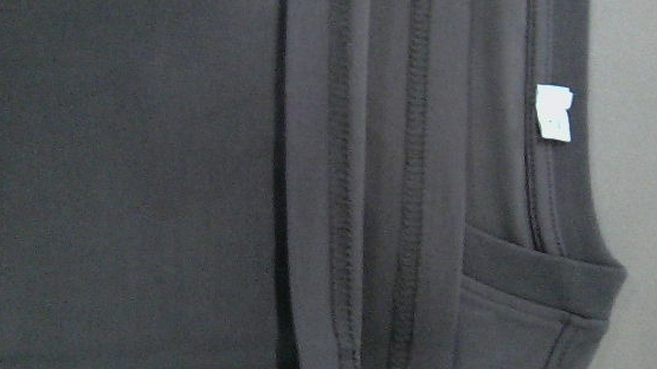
The length of the white label at (552, 98) is about 0.019 m.
